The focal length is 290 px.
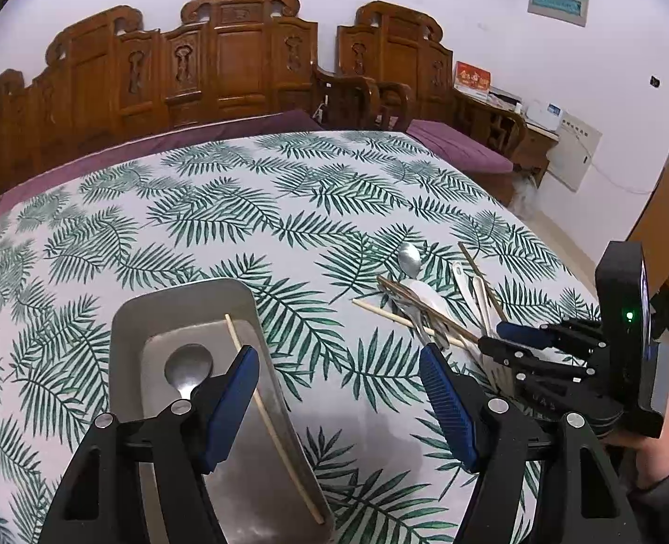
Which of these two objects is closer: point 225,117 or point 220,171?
point 220,171

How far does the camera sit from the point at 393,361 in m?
0.246

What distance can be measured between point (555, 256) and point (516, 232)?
88 millimetres

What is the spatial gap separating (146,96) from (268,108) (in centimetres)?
56.0

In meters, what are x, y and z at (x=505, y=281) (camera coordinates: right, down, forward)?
(0.228, 0.013, 0.337)

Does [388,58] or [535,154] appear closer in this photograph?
[388,58]

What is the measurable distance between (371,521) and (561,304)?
1.219ft

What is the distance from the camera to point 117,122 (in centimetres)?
84.3

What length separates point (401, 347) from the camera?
25.7cm

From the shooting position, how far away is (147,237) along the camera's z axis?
32.6 centimetres

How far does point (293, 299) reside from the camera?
11.19 inches

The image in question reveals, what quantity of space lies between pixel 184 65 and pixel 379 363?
131.2 centimetres

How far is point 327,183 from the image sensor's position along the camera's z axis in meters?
0.461

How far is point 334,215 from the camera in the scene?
394 mm

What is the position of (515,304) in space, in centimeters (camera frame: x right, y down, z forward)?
(22.8, 4.0, 31.0)

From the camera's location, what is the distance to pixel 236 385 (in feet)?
0.306

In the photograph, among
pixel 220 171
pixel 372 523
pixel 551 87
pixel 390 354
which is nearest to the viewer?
pixel 372 523

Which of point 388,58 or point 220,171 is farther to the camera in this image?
point 388,58

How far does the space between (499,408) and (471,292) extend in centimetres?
27.2

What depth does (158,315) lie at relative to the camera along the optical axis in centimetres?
21.7

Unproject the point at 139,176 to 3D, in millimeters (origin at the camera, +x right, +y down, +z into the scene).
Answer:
(-379, -185, 446)

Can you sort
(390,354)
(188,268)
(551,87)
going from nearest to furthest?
(390,354), (188,268), (551,87)

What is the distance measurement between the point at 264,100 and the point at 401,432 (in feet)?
4.216
